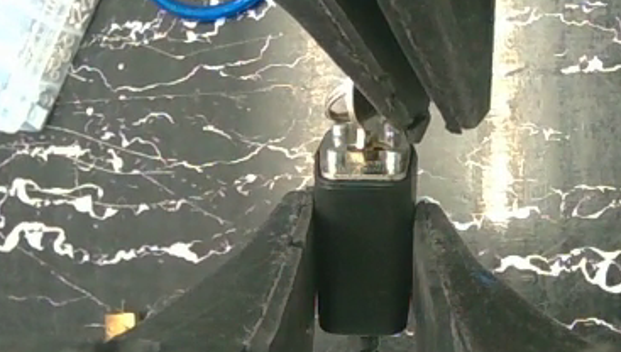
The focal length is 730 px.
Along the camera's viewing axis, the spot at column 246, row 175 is 57.8 cm out.
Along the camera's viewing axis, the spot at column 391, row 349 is 51.9 cm out.
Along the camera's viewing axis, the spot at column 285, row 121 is 56.5 cm out.
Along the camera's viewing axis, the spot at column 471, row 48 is 11.5 cm out.
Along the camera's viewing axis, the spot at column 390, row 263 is 12.9 cm out.
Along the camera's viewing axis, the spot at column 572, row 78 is 47.0 cm out.
